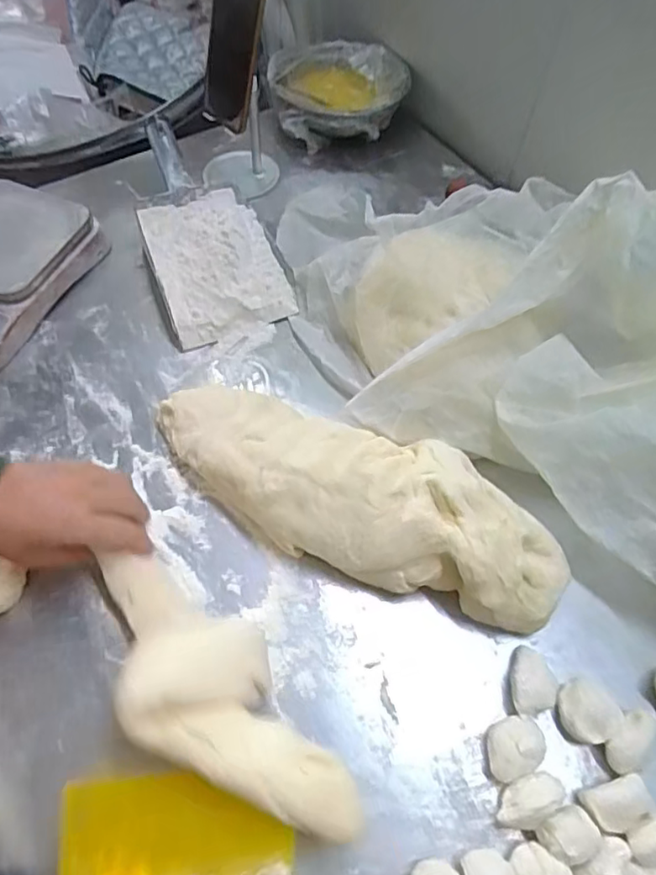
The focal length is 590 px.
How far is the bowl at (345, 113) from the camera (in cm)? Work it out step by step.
Opposite edges: (268, 82), (411, 82)
Real span ≈ 19.7 cm
Span in the image = 411 - 268 = 143 px
Depth = focal length · real span / span in the image = 590 · 19.7 / 143 = 81.3 cm
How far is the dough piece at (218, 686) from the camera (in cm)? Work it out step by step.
Opposite edges: (98, 556), (353, 839)
Real span ≈ 25.3 cm
Span in the image = √((353 - 98)² + (839 - 556)²) = 381 px
Depth = focal length · real span / span in the image = 590 · 25.3 / 381 = 39.2 cm
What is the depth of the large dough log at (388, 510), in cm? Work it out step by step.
Opposite edges: (160, 432), (569, 569)
Real span ≈ 36.0 cm
Span in the image = √((569 - 160)² + (569 - 432)²) = 431 px
Depth = focal length · real span / span in the image = 590 · 36.0 / 431 = 49.3 cm
